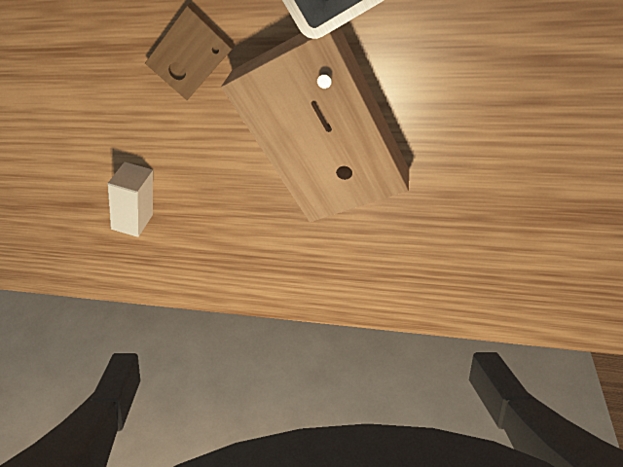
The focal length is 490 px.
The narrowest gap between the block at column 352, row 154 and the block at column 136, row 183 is 150 millimeters.
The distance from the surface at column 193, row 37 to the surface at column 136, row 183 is 173 millimeters.
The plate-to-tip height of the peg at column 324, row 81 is 8 millimeters.
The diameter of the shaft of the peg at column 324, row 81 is 11 millimeters.
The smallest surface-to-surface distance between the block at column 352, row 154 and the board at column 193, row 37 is 12 millimeters.
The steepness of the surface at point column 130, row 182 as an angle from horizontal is 90°.
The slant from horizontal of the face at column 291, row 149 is 0°.
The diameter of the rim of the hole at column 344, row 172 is 15 millimeters.
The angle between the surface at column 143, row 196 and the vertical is 0°.
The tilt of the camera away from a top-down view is 42°.
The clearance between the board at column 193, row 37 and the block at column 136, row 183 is 108 millimeters.
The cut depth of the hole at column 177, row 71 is 5 millimeters.
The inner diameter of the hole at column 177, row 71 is 17 millimeters.
